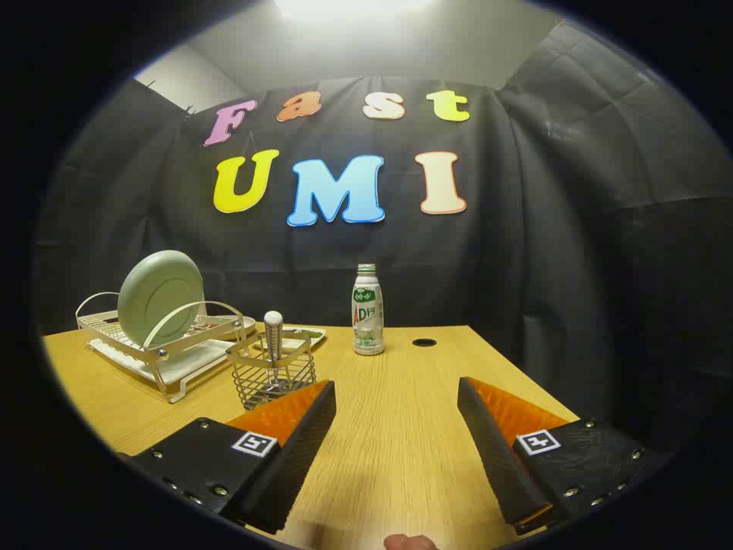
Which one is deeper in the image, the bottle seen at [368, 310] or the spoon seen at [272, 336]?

bottle

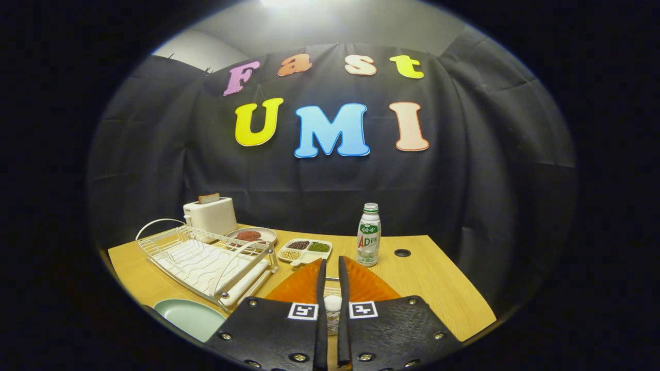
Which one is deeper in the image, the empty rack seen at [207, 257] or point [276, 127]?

point [276, 127]

